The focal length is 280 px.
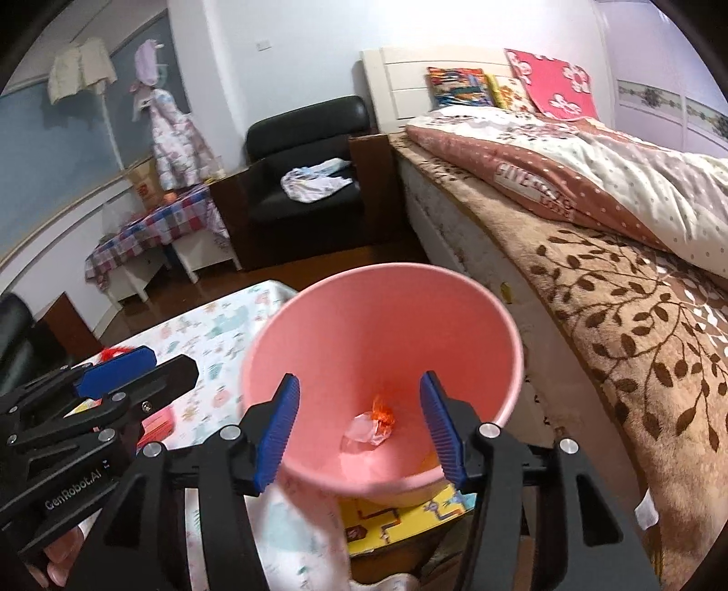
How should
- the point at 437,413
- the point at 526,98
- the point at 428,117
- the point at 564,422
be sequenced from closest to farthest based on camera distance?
1. the point at 437,413
2. the point at 564,422
3. the point at 428,117
4. the point at 526,98

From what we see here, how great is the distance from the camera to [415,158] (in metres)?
0.850

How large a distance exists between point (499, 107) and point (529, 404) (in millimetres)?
1731

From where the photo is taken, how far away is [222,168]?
1175 millimetres

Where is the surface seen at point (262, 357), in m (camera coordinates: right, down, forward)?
(-0.089, 0.044, 0.238)

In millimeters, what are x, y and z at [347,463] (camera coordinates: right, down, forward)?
(-17, 189, 304)

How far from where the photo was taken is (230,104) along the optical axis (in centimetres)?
134.8

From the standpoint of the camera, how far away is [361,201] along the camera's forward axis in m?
1.229

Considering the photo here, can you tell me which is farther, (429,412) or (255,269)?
(255,269)

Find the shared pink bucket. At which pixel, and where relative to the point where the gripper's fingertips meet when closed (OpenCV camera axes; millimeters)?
(386, 328), offset (28, -14, 193)

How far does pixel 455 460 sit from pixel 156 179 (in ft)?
6.739

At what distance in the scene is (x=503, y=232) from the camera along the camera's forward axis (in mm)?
381

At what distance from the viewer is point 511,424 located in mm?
450

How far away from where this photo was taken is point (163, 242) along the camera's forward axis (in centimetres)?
131.1

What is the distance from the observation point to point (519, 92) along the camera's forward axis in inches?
46.24

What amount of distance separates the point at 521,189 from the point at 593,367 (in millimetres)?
311

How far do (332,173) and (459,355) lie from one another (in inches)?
50.97

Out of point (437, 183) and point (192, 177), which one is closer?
point (437, 183)
